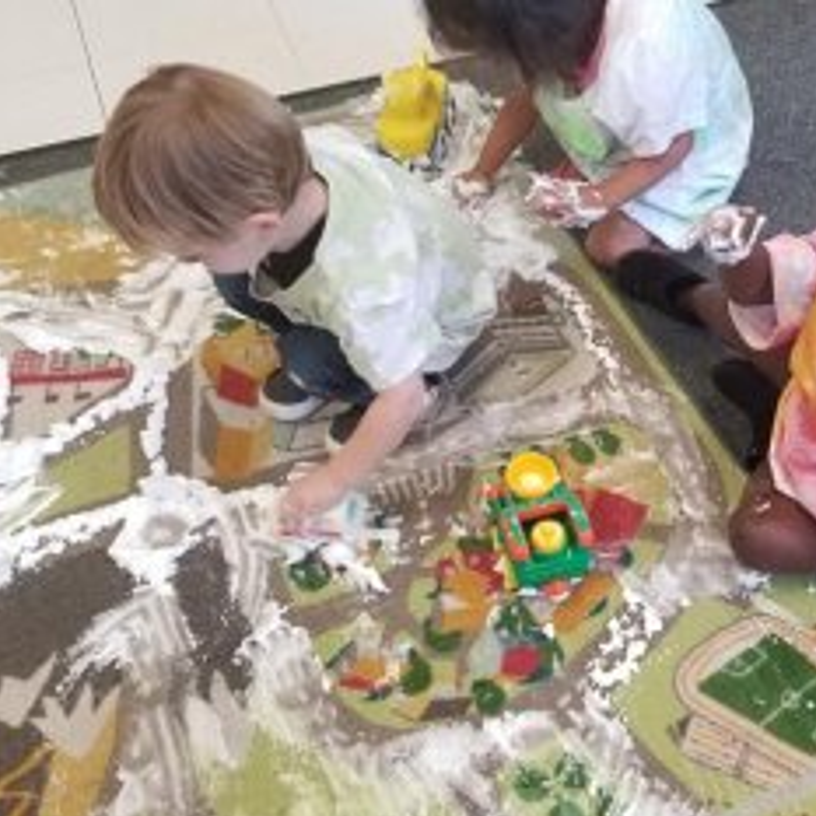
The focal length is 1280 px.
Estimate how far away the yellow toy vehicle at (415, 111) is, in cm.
146.6
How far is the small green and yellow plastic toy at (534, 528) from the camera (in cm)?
109.8
